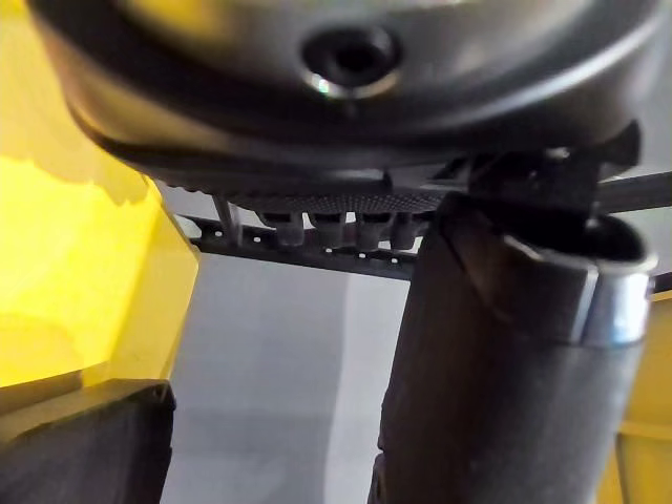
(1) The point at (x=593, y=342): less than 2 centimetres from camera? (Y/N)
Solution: N.
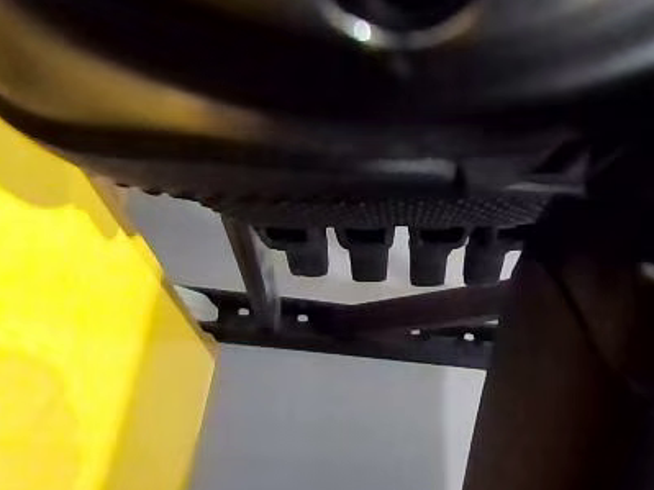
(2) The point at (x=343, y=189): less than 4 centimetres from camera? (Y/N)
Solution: N.
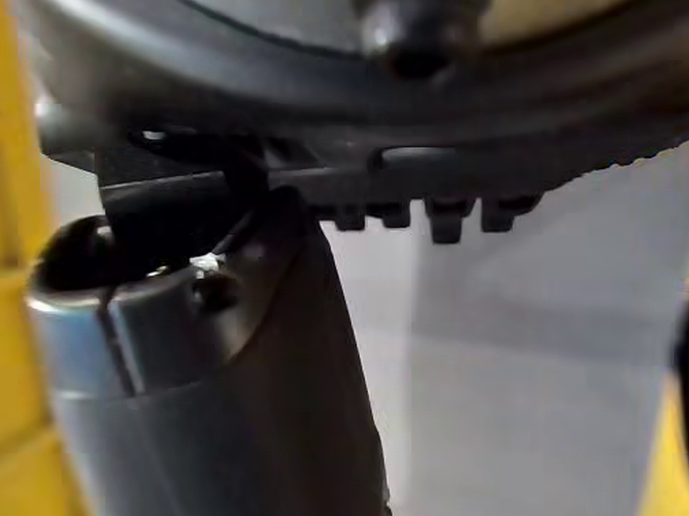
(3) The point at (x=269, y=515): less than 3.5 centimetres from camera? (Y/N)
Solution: N.
